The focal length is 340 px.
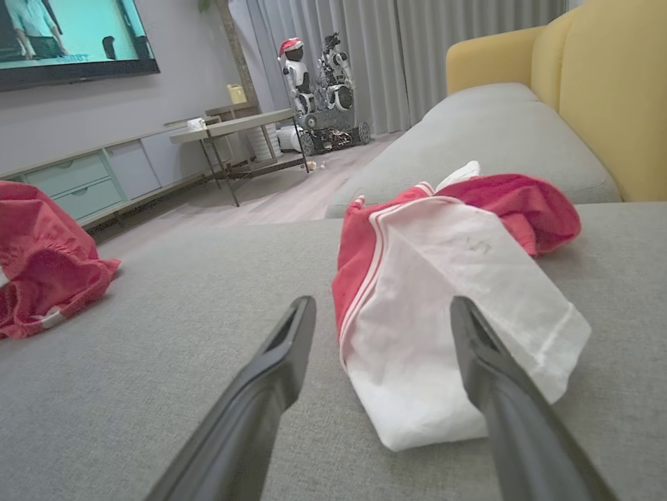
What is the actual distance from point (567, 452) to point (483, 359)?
2.5 cm

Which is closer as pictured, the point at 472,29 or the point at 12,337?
the point at 12,337

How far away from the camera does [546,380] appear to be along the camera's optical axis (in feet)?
0.47

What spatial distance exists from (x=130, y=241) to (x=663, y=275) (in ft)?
7.53

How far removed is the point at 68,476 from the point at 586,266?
1.276 ft

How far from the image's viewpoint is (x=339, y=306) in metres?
0.22

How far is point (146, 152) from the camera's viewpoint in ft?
7.73

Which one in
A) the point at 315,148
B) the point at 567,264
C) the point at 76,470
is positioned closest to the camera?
the point at 76,470

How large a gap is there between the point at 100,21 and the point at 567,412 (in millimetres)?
3169

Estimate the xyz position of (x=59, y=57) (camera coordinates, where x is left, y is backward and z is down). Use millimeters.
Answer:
(1583, -2213, -1116)

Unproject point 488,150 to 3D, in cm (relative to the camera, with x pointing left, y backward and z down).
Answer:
(-32.6, -70.4, -21.1)

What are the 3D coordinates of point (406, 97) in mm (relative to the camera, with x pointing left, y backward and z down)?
(-736, -3515, -1535)

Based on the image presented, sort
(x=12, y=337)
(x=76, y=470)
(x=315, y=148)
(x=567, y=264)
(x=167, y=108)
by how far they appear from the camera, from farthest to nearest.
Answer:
(x=315, y=148), (x=167, y=108), (x=12, y=337), (x=567, y=264), (x=76, y=470)

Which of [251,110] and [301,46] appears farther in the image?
[301,46]

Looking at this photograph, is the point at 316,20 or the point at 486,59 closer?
the point at 486,59

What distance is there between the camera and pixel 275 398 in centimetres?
7.7

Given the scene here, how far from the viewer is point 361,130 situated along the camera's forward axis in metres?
3.37

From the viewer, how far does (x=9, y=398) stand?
12.14 inches

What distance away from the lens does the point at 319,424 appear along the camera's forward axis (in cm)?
19.2

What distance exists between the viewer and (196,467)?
0.06 meters

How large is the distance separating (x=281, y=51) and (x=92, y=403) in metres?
3.89

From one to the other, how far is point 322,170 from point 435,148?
1951 mm

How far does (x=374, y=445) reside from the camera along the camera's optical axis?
6.77 inches
